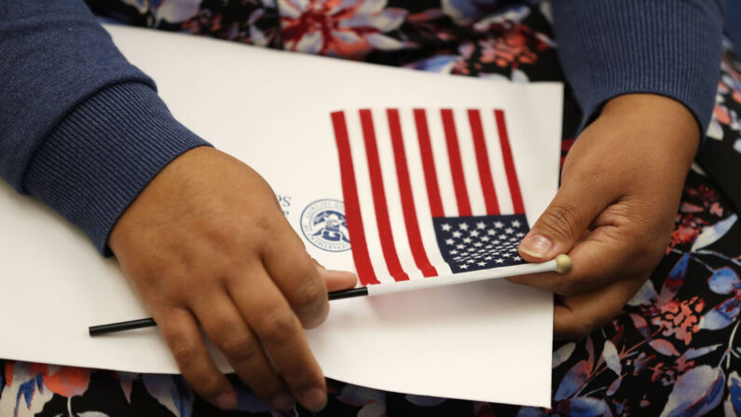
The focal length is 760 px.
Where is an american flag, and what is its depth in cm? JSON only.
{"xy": [428, 192], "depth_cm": 40.5}
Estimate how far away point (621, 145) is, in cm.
38.5
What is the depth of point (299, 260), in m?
0.327
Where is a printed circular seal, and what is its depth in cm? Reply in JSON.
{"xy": [326, 225], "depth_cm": 38.4}
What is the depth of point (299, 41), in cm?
44.7
